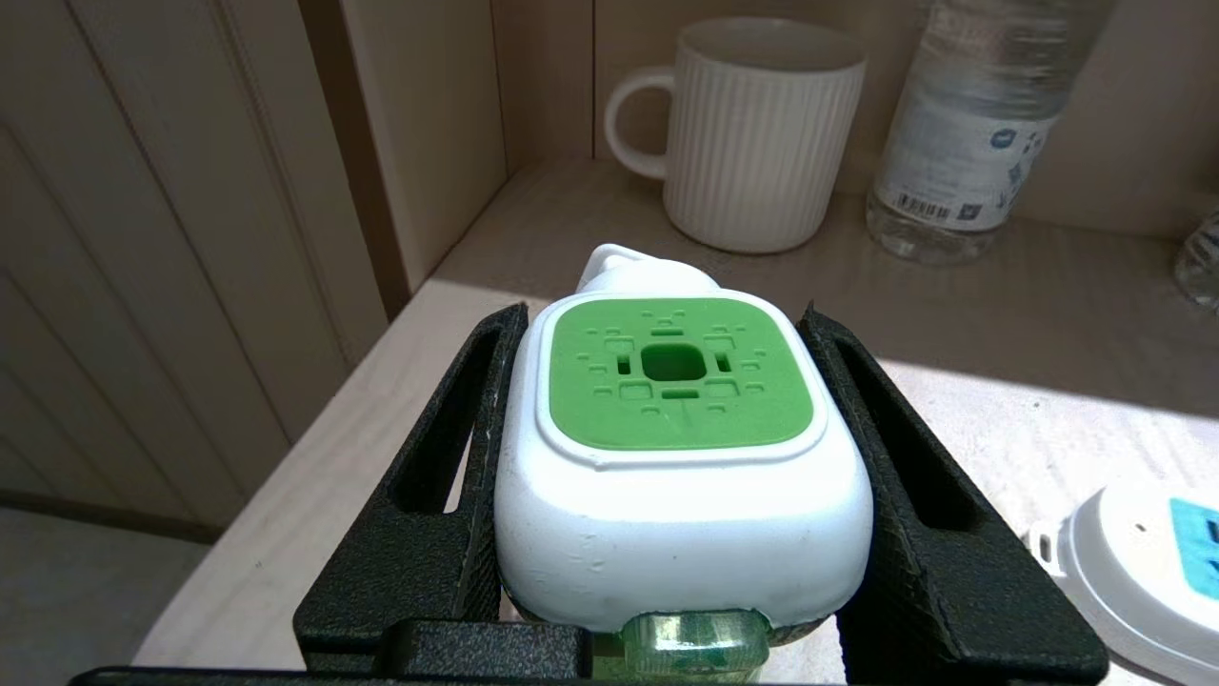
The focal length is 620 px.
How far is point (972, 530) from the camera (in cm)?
7.4
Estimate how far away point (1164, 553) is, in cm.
17.0
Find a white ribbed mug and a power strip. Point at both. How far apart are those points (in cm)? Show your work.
White ribbed mug: pixel (764, 82), depth ~ 26.2 cm
Power strip: pixel (1128, 555), depth ~ 17.1 cm
Offset across the image ~ 18.9 cm
Depth offset = 26.2 - 17.1 = 9.1 cm
Total distance = sqrt(offset across the image**2 + depth offset**2) = sqrt(18.9**2 + 9.1**2) = 21.0 cm
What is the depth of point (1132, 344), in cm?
27.8
